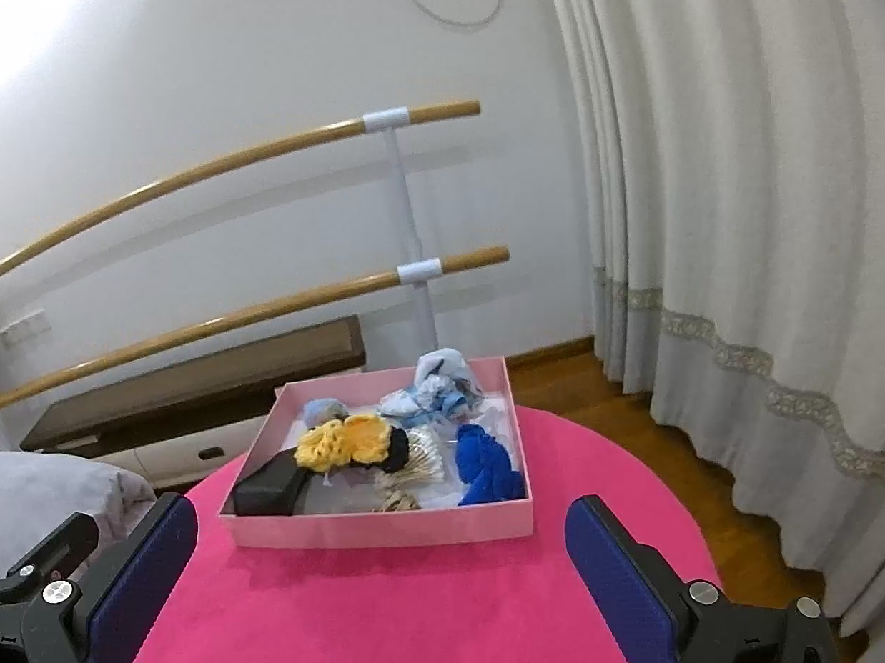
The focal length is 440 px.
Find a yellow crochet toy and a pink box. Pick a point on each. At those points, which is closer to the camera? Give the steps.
Yellow crochet toy: at (361, 439), depth ≈ 40.5 cm
Pink box: at (492, 519), depth ≈ 32.8 cm
Compare the depths: 32.8 < 40.5
Answer: pink box
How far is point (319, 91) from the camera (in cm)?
123.5
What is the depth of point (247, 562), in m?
0.376
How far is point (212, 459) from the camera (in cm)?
144.6
